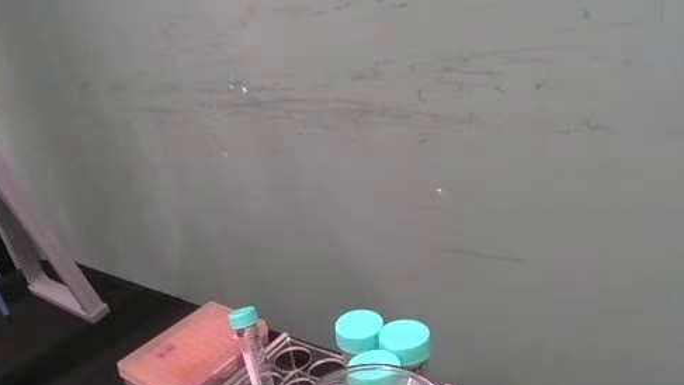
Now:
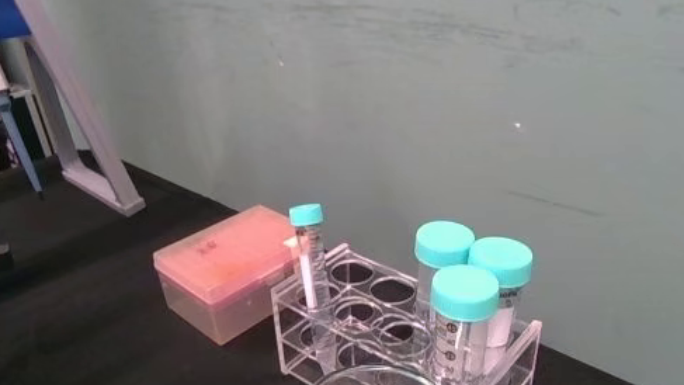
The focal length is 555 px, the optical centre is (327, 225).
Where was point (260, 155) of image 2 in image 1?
[218, 238]
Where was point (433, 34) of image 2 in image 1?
[353, 119]
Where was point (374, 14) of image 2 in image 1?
[300, 106]
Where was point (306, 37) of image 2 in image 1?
[244, 130]
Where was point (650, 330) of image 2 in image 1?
[588, 360]
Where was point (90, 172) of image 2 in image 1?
[54, 283]
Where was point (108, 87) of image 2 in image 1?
[67, 189]
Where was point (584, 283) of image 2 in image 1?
[523, 323]
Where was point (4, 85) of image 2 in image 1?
out of view
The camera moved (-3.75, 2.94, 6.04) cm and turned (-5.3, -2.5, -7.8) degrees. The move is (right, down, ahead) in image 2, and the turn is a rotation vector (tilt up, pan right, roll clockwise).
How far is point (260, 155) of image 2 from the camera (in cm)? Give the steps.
Same point in image 1: (218, 238)
Lens distortion: small
Corrected for the turn = (218, 238) rotated by (5.3, 2.5, 7.8) degrees = (245, 174)
Parallax in y = 174 - 155 = 19 px
Pixels from centre = 174 - 225 = -51 px
Depth = (focal length * move down - pixels from centre * move ahead) / parallax = (555 * 2.94 - (-51) * 6.04) / 19 = (1631.7 - (-308.04)) / 19 = 1939.74 / 19 = 102.1 cm
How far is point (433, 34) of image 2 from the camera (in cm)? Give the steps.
Same point in image 1: (353, 119)
Lens distortion: small
Corrected for the turn = (353, 119) rotated by (5.3, 2.5, 7.8) degrees = (396, 71)
Parallax in x = 396 - 433 = -37 px
Pixels from centre = 396 - 327 = 69 px
Depth = (focal length * move right - pixels from centre * move ahead) / parallax = (555 * (-3.75) - 69 * 6.04) / (-37) = (-2081.25 - 416.76) / (-37) = -2498.01 / (-37) = 67.5 cm
